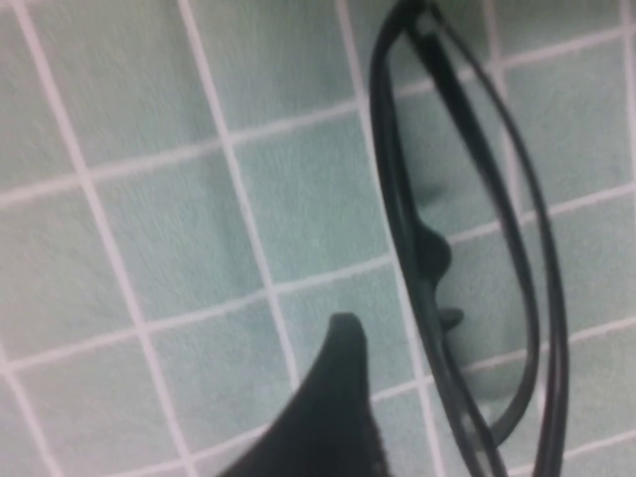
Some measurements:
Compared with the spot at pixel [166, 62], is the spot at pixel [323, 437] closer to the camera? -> Yes
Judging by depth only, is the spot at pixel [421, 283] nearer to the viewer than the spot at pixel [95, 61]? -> No
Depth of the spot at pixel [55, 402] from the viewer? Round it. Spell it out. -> Eighteen centimetres
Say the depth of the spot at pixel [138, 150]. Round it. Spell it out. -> Seventeen centimetres
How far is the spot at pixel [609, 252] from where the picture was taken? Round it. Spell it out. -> Twenty centimetres
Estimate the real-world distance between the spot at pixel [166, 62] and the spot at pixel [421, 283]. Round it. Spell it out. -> Ten centimetres
